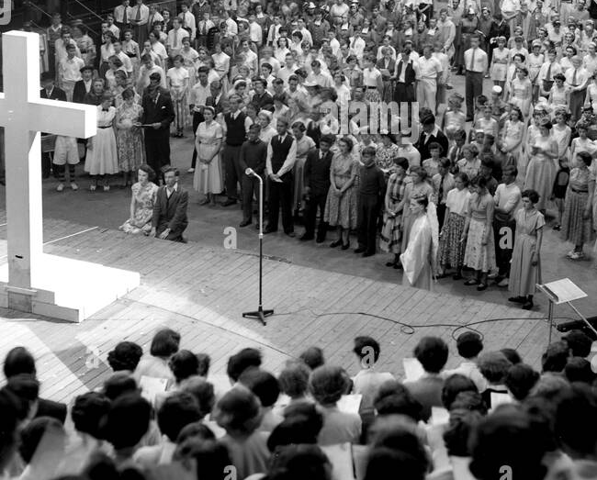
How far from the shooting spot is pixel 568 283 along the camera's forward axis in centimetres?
1020

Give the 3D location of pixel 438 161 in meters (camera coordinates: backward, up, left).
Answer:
(-14.90, 0.96, -1.71)

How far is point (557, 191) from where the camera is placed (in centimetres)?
1627

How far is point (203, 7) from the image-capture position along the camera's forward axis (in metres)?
22.6

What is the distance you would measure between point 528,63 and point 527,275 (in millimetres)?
7752

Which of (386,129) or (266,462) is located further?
(386,129)

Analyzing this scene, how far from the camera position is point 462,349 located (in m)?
7.47

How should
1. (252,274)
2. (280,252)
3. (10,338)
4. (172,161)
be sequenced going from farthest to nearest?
(172,161)
(280,252)
(252,274)
(10,338)

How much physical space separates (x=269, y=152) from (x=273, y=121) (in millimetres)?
1155

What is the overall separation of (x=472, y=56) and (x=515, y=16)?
4.28 meters

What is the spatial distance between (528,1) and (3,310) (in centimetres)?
1669

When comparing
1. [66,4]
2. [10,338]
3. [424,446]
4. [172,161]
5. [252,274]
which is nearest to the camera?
[424,446]

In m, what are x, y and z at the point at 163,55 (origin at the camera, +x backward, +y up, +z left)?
(-19.90, 2.99, 2.19)

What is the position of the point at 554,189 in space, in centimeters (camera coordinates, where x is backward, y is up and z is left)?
(-1637, 68, -344)

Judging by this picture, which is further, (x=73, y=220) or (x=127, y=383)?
(x=73, y=220)

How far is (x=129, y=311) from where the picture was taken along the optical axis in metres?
11.2

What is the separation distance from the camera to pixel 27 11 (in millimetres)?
23089

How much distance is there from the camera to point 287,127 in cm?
1577

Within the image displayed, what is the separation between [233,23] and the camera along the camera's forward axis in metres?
21.9

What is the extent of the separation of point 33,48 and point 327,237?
6.00 m

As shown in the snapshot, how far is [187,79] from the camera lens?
19589 mm

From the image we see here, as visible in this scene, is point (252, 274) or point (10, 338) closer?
point (10, 338)

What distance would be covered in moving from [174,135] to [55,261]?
28.9 ft
